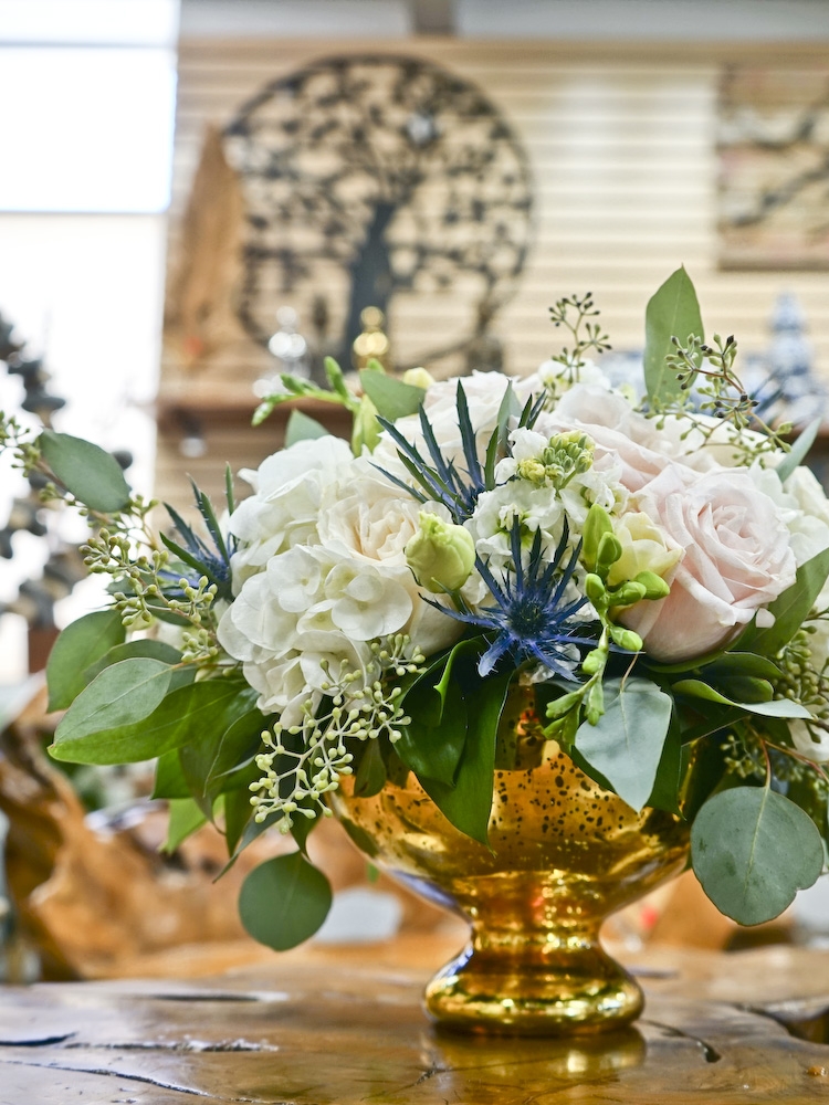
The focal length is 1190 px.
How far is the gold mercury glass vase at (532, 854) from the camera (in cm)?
76.3
